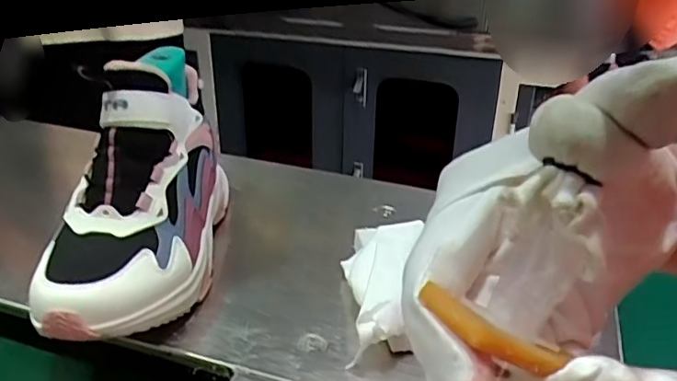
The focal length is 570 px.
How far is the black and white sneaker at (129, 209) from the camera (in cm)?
43.5
